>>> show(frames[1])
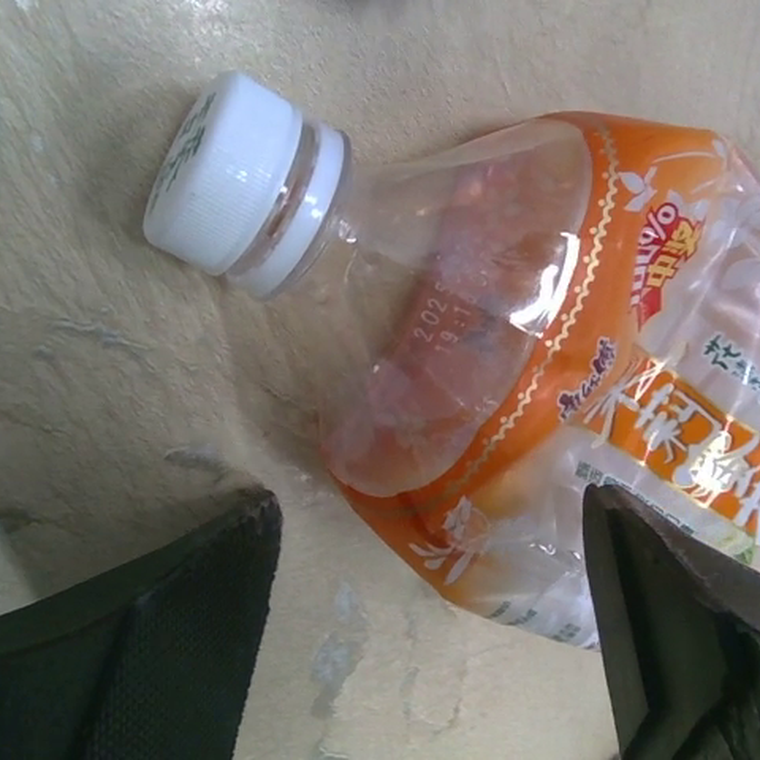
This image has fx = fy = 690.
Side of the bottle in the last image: right.
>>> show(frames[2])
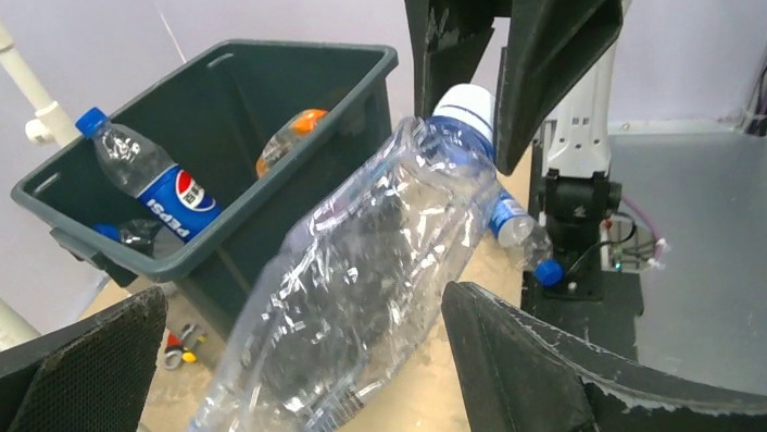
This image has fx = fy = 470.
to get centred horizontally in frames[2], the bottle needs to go right.
